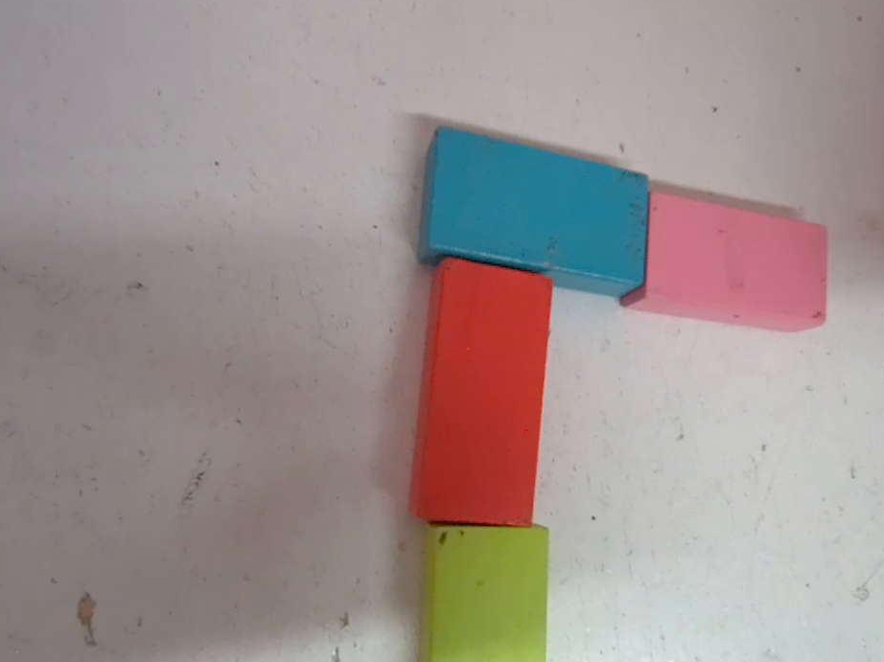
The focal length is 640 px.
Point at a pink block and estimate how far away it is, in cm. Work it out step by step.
Pixel: (726, 266)
Edges: (720, 322), (745, 209)
Apparent span = √((745 - 720)² + (322 - 209)²) = 116 px
Real span ≈ 3.1 cm
Depth = focal length · real span / apparent span = 640 · 3.1 / 116 = 17.1 cm
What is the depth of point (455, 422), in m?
0.153
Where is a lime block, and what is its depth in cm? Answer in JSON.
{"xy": [480, 660], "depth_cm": 15.2}
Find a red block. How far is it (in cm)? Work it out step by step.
Pixel: (480, 395)
Edges: (469, 523), (496, 267)
Apparent span = √((496 - 469)² + (523 - 267)²) = 257 px
Real span ≈ 5.9 cm
Depth = focal length · real span / apparent span = 640 · 5.9 / 257 = 14.7 cm
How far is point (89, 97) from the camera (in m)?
0.147
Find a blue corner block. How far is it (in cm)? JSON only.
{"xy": [535, 208], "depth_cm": 16.3}
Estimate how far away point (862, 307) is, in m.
0.208
